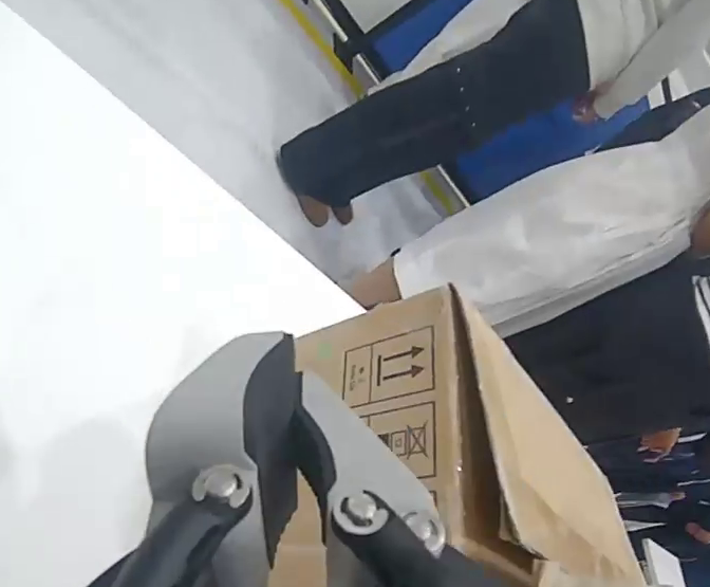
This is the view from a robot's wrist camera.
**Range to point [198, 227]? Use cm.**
35.0

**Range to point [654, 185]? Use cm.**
104.8

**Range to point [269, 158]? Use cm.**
163.7

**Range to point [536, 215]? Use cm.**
110.4

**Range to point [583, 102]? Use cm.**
133.1

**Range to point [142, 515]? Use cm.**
23.8

